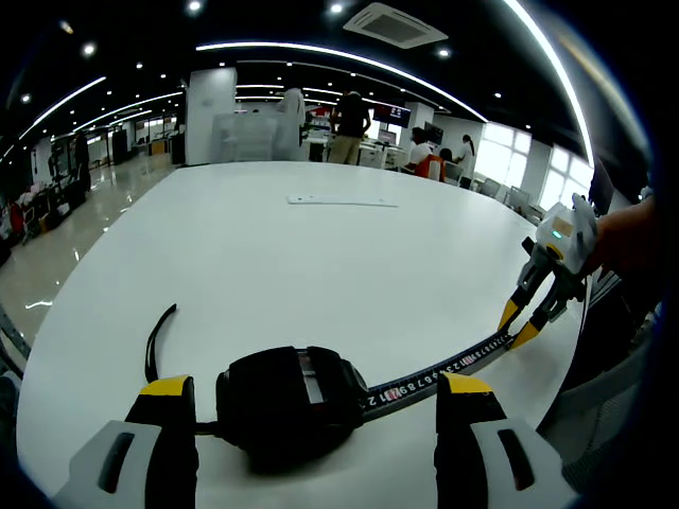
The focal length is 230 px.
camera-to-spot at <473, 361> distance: 7 inches
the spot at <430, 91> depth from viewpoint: 155 inches
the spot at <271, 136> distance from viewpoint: 38 inches
